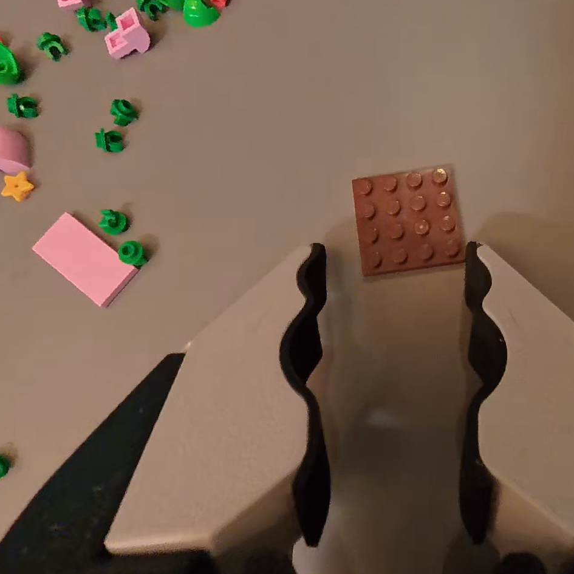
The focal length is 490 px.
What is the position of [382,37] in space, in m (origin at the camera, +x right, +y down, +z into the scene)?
(0.036, -0.087, 0.172)

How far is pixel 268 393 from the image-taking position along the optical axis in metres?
0.09

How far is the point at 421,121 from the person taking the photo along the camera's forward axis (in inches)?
6.31

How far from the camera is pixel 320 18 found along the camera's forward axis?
181 mm

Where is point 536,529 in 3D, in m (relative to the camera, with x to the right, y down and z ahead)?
(0.034, 0.033, 0.059)

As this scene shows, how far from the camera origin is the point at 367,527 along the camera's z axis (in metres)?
0.13

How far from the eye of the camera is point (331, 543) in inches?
5.33

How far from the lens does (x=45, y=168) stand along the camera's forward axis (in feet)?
0.64

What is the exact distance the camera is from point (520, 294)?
0.10m

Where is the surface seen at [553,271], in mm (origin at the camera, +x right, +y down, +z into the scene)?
(83, -5, 136)

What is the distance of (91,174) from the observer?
0.618ft

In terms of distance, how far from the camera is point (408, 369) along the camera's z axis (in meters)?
0.14
